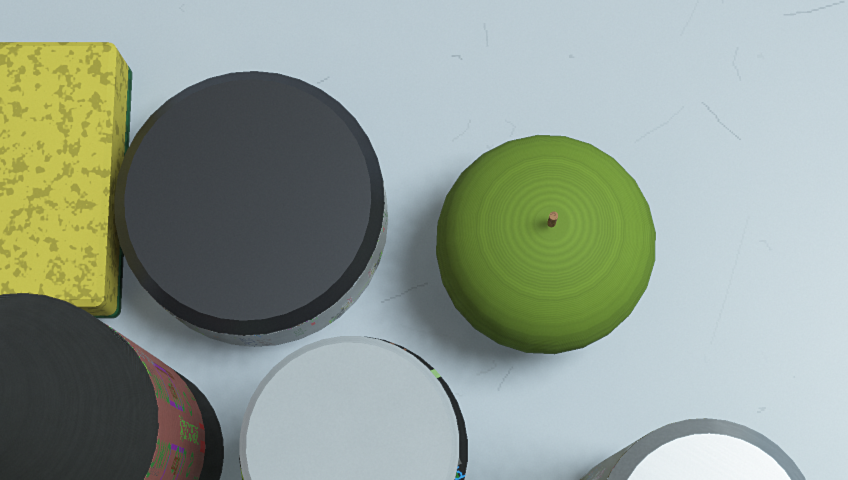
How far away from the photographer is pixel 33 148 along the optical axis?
0.495 meters

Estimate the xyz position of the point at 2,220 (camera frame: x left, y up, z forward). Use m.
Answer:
(0.133, 0.006, 0.491)

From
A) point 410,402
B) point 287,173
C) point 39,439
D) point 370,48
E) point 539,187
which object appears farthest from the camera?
point 370,48

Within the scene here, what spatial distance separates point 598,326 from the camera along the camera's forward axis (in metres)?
0.466

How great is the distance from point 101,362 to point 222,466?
5.93 inches

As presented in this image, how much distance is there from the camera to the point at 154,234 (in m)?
0.483

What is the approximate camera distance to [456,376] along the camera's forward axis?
19.99 inches

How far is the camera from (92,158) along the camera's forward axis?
0.494m

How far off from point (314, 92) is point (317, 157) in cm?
2.2

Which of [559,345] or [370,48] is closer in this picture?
[559,345]

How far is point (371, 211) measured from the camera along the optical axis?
484 millimetres

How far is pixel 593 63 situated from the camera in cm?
52.8

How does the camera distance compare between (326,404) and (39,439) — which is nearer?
(39,439)

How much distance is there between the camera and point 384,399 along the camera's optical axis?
0.395 m

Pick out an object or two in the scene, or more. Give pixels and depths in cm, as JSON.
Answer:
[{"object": "can", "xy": [252, 208], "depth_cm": 48.4}]

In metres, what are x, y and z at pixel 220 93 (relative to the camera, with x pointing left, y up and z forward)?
(0.064, 0.046, 0.491)

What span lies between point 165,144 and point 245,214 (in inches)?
1.34

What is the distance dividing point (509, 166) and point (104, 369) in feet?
0.501
